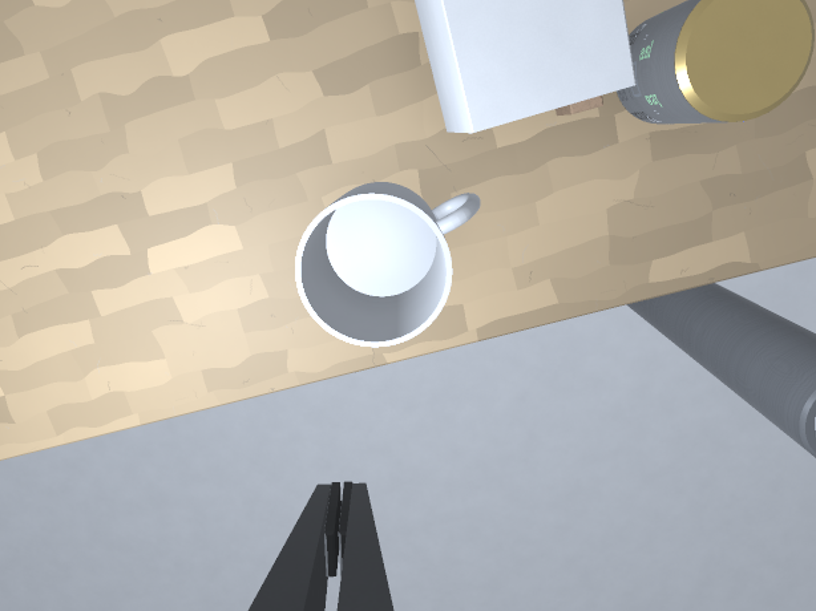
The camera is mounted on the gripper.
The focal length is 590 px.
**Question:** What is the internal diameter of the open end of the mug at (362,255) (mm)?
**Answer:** 90

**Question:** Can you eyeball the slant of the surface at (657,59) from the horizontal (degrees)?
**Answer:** 90

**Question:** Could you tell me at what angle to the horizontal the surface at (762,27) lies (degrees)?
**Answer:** 0

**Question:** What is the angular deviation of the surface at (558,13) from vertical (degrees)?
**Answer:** 90

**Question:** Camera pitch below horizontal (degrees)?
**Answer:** 73

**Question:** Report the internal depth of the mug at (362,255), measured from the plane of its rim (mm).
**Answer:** 101

